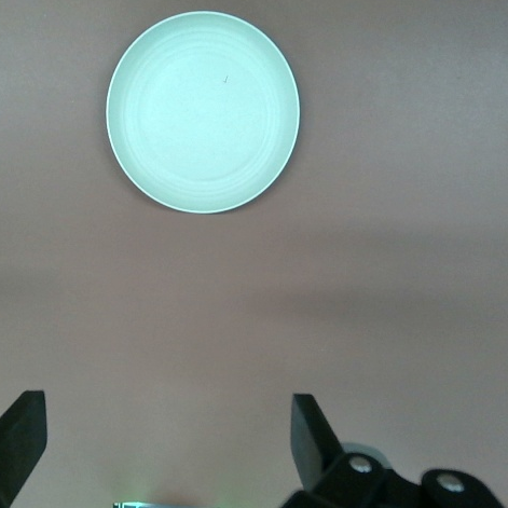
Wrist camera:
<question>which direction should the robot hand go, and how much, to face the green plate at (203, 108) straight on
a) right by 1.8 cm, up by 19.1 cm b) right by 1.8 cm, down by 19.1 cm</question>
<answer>a</answer>
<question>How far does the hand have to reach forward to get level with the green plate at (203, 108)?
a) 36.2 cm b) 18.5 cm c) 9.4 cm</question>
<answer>a</answer>
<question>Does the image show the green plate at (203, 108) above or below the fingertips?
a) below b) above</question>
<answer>b</answer>
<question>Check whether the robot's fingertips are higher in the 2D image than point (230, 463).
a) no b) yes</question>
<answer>b</answer>
